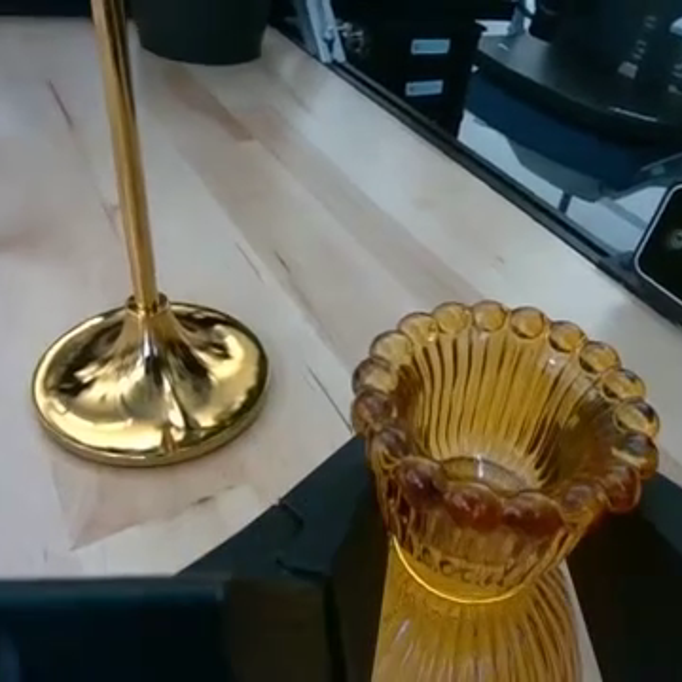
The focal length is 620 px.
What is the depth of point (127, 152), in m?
0.153
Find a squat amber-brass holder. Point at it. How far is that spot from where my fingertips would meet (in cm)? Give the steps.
Where the fingertips would meet: at (475, 453), depth ≈ 11.0 cm
Squat amber-brass holder: at (508, 425), depth ≈ 10.2 cm
Ahead = object depth - fingertip depth = 10.2 - 11.0 = -0.8 cm
Right of the fingertips ≈ 0.5 cm
Down from the fingertips ≈ -0.6 cm
Distance = √(ahead² + right² + down²) = √((-0.8)² + 0.5² + (-0.6)²) = 1.1 cm
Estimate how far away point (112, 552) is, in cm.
15.5
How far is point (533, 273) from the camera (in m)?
0.281
